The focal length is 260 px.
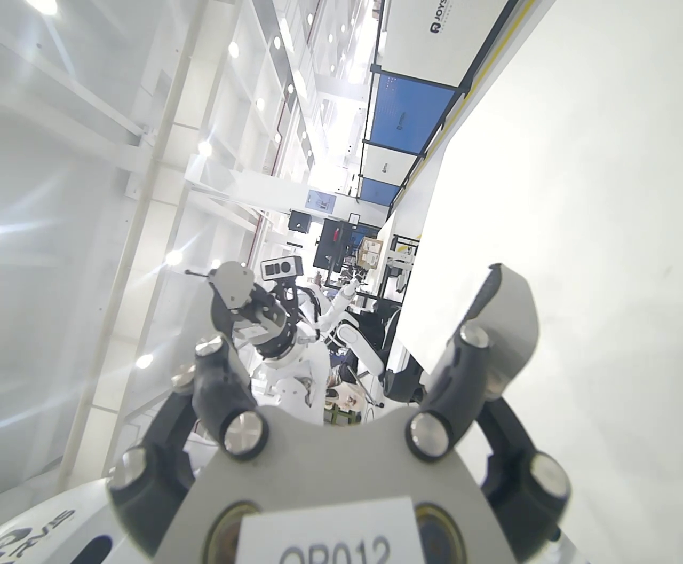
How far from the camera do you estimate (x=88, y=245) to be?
10.953 feet

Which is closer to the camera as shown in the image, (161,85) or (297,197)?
(161,85)

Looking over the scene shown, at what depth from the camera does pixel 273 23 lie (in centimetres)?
529.1

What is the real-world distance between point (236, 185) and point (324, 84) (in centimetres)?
311.0

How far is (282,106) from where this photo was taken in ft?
20.99

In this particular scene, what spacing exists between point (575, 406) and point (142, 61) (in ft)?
18.73

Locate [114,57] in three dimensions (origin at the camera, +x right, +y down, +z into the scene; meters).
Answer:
(-3.143, -2.865, 3.206)

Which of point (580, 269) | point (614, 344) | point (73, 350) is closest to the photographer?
point (614, 344)

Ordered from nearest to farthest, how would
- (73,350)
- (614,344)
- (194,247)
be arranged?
(614,344)
(73,350)
(194,247)

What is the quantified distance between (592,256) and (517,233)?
105mm

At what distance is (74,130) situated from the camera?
289.2 centimetres

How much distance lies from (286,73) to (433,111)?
5.04 m

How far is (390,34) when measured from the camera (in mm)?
2267

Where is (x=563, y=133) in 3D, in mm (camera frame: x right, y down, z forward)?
(231, -143, 257)

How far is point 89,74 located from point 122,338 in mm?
3707

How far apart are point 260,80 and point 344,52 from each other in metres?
2.07

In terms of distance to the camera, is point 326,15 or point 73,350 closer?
point 73,350

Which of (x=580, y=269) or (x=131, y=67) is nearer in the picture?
(x=580, y=269)

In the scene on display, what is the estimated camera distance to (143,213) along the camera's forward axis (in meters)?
3.90

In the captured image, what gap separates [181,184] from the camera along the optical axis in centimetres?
398.0

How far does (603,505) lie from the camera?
140 millimetres

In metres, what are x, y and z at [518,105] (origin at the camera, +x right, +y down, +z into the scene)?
(0.253, -0.238, 0.352)

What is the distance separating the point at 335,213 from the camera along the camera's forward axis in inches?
224.81
